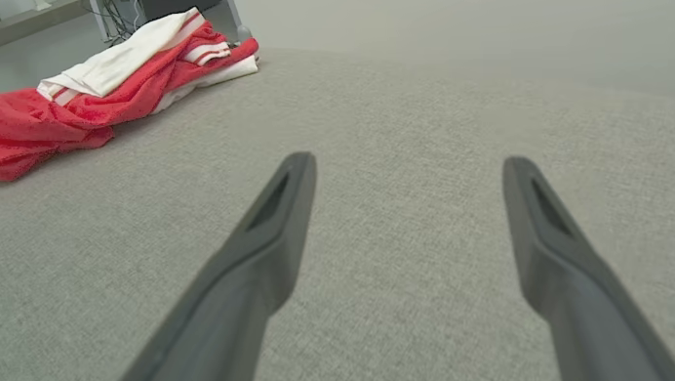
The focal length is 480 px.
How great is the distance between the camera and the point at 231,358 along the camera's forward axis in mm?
69

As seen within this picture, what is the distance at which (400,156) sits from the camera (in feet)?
1.002

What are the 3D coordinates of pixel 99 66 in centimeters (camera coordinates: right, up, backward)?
(-20.7, 11.0, -44.3)

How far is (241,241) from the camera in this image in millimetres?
85

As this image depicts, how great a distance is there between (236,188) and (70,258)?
0.103 m

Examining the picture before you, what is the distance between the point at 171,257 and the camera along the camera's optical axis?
285mm

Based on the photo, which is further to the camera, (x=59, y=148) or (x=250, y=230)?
(x=59, y=148)

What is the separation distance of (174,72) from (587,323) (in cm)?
45.8

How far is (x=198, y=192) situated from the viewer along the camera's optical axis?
1.083ft

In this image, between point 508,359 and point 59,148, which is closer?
point 508,359

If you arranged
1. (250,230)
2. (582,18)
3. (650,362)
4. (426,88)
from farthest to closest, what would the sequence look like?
(582,18) > (426,88) > (250,230) > (650,362)

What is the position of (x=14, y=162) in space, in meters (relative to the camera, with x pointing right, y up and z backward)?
(-0.260, 0.024, -0.423)

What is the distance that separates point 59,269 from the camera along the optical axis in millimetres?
310

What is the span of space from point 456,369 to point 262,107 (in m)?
0.297

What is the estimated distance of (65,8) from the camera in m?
2.927

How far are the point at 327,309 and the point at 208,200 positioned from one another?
0.430 ft

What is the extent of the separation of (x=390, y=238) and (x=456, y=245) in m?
0.035

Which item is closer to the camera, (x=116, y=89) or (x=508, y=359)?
(x=508, y=359)

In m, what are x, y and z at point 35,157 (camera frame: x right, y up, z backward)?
(-0.248, 0.029, -0.431)

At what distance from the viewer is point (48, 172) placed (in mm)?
423

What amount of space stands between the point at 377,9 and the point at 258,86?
412 millimetres

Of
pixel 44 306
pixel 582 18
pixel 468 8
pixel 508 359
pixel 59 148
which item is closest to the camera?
pixel 508 359

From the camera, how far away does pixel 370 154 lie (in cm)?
31.6
